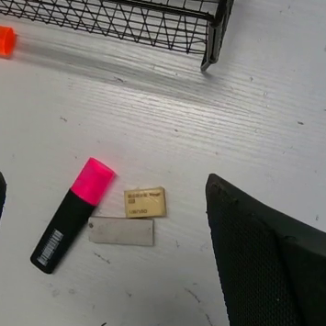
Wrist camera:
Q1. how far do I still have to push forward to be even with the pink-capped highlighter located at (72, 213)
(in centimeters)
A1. 6.1 cm

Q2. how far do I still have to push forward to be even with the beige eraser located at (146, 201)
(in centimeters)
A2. 6.5 cm

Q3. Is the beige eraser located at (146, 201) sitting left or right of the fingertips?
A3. right

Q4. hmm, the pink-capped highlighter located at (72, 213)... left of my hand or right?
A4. left

